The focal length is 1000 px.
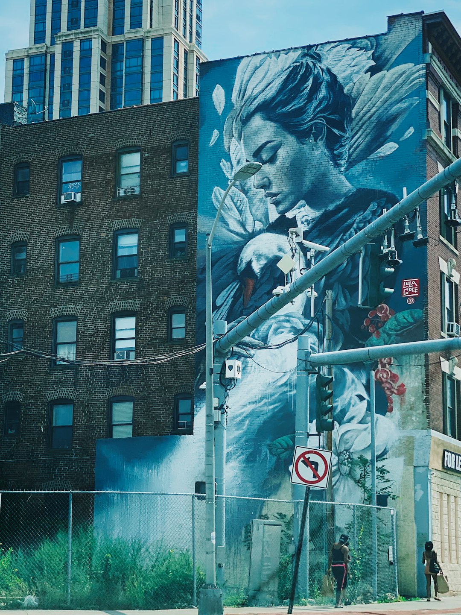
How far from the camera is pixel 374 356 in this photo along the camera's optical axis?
22.8 m

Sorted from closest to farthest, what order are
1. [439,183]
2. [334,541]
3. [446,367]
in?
[439,183] < [334,541] < [446,367]

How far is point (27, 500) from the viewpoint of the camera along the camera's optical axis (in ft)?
127

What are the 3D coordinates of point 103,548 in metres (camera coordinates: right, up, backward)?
(-2.88, -5.44, -22.61)

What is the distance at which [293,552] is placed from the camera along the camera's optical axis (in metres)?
28.0

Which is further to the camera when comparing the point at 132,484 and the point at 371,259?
the point at 132,484

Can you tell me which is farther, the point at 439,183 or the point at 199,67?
the point at 199,67

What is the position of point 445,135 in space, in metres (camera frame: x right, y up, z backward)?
(8.24, 6.60, -38.38)

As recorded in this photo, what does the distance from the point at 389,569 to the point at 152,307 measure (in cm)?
1476

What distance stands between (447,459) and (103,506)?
40.8 ft

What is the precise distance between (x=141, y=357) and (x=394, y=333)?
33.2 ft

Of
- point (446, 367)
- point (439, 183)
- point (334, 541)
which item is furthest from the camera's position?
point (446, 367)

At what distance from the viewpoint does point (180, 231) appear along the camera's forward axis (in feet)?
131

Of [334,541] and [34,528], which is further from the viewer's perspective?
[34,528]

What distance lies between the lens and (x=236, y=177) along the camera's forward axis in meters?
21.6

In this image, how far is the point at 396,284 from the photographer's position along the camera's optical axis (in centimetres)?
3534

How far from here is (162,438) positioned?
3684 cm

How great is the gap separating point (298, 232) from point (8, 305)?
20059 mm

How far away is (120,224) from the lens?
134ft

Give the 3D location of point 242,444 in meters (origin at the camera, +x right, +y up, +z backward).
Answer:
(0.43, -4.96, -36.31)

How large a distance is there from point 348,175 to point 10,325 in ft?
51.0

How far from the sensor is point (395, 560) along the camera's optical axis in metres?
27.8

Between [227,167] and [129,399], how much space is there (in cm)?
986
